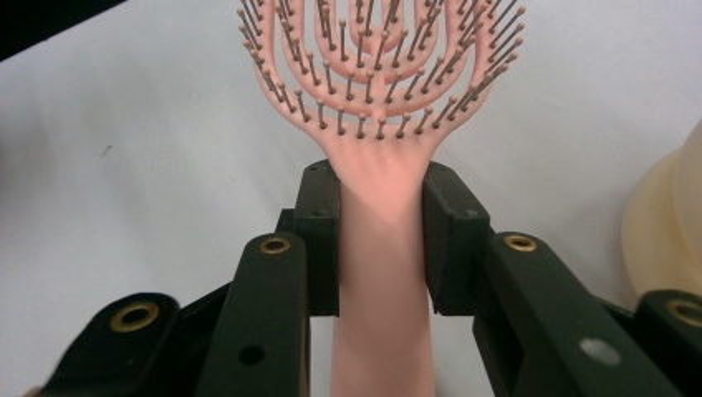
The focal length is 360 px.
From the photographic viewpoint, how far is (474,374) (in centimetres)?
13.3

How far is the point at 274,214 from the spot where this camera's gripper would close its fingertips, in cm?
8.1

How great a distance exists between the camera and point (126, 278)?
173 millimetres

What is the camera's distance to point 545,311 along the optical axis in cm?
5.5

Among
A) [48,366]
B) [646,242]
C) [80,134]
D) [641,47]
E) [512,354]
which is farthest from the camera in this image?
[80,134]

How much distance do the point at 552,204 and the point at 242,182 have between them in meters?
0.151

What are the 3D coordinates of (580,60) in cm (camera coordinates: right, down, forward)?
(12.8, -7.7, 19.9)

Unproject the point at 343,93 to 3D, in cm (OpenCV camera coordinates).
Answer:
(-0.2, -2.5, 8.4)

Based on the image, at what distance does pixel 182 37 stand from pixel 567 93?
0.257 meters

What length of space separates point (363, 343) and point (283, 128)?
14.8 cm

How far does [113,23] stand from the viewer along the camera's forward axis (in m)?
0.285

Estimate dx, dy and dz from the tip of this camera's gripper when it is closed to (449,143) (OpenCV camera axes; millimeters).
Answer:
(42, -35, 72)

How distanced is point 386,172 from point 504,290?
0.034m

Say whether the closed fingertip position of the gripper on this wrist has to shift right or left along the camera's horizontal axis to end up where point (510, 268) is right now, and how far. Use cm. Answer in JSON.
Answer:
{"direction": "right", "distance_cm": 2.0}

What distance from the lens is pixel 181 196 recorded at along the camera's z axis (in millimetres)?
193

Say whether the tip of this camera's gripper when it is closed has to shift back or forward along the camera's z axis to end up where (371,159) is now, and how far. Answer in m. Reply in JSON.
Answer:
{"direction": "back", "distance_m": 0.032}

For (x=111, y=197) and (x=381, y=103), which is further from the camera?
(x=111, y=197)

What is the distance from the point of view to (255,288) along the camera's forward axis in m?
0.061

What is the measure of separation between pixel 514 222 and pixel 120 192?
0.206 meters

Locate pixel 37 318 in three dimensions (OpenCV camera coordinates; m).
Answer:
(-0.148, 0.057, 0.169)

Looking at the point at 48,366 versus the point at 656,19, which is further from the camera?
the point at 656,19

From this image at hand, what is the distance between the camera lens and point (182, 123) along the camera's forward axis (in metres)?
0.220

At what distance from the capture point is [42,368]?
6.20 inches

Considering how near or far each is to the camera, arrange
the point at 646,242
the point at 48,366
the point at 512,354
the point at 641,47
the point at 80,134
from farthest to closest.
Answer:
the point at 80,134 > the point at 641,47 > the point at 48,366 > the point at 646,242 > the point at 512,354

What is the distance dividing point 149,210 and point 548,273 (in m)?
0.190

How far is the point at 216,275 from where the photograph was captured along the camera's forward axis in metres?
0.167

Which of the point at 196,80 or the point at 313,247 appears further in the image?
the point at 196,80
